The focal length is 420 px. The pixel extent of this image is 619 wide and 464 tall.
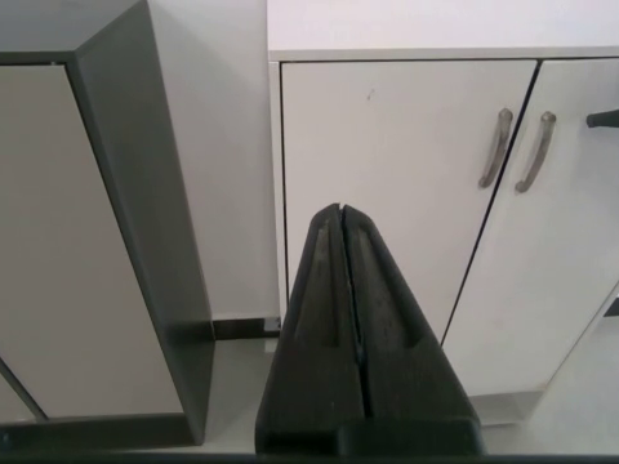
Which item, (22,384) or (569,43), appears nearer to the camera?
(569,43)

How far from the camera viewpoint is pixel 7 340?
0.53 m

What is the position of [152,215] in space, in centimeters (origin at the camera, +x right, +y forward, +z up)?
(-19.3, 51.7, 2.0)

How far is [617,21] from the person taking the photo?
40.7 cm

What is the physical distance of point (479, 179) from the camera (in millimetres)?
427

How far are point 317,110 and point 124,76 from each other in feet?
0.71

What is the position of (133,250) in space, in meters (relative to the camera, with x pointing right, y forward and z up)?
(-0.191, 0.455, -0.020)

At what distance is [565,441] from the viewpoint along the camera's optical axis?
76.1cm

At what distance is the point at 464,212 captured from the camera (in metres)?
0.45

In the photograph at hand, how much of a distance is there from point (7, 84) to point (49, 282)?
22.8cm

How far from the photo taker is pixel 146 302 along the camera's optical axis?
50.4 cm

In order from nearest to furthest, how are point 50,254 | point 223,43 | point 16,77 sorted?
point 16,77
point 50,254
point 223,43

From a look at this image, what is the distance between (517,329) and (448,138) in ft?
1.14

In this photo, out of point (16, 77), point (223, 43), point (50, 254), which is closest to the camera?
point (16, 77)

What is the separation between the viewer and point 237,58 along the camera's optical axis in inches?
22.88

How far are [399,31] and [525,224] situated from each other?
253mm

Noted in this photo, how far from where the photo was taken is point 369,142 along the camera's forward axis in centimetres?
38.8

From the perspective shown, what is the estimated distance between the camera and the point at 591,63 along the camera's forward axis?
0.36m

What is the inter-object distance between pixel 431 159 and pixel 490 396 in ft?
1.71

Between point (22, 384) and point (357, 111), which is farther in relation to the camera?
point (22, 384)

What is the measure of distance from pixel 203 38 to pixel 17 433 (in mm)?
711

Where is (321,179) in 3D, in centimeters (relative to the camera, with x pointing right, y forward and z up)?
(1.2, 40.9, 5.0)

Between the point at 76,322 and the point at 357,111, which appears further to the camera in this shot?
the point at 76,322
